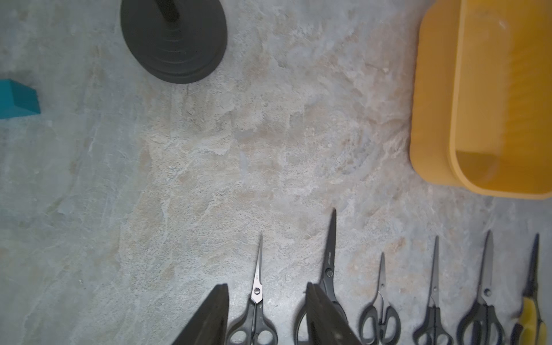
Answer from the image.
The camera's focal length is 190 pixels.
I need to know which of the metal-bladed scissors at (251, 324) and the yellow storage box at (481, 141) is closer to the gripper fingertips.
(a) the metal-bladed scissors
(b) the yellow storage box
(a) the metal-bladed scissors
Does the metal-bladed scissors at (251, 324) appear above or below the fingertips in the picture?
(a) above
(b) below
(b) below
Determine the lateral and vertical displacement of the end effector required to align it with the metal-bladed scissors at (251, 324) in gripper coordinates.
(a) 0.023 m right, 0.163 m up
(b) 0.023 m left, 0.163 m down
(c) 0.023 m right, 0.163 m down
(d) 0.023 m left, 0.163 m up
(b) 0.023 m left, 0.163 m down
